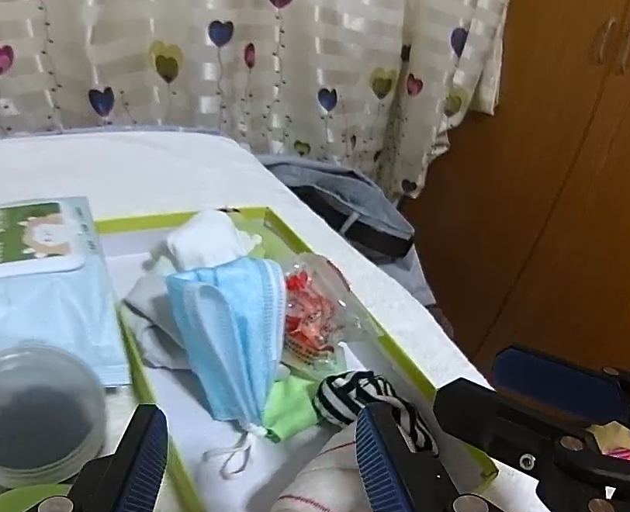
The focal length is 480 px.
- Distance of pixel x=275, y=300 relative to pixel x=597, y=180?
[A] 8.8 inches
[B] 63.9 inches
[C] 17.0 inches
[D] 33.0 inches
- D
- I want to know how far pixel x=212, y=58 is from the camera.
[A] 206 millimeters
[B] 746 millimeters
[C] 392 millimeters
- B
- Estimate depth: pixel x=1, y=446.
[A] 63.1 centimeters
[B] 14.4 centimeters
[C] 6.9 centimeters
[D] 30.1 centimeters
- B
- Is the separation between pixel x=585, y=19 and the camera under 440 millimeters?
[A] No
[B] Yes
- A
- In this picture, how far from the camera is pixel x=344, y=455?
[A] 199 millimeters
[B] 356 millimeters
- A
